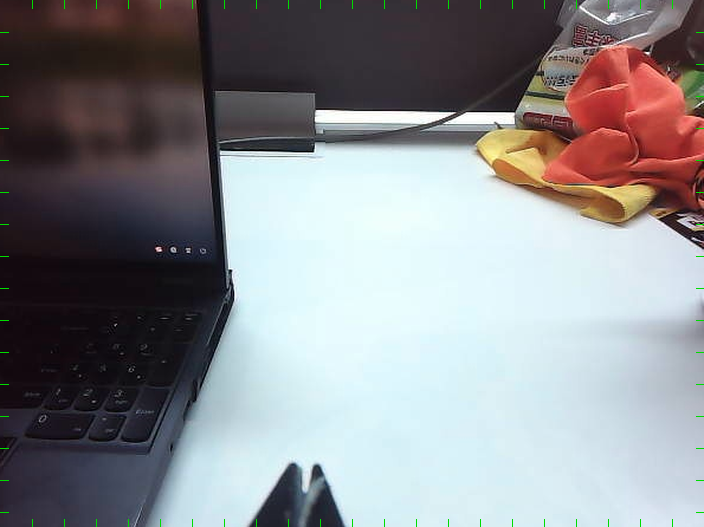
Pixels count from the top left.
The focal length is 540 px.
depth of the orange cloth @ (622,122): 57.7 cm.
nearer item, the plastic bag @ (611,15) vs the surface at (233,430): The surface at (233,430).
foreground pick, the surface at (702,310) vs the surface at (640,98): The surface at (702,310).
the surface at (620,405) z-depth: 31.1 cm.
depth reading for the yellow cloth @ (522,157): 63.8 cm.
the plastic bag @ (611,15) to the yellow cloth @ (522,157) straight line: 21.6 cm.
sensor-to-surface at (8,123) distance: 32.9 cm.
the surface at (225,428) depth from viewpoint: 29.1 cm.
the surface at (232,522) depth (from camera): 24.3 cm.
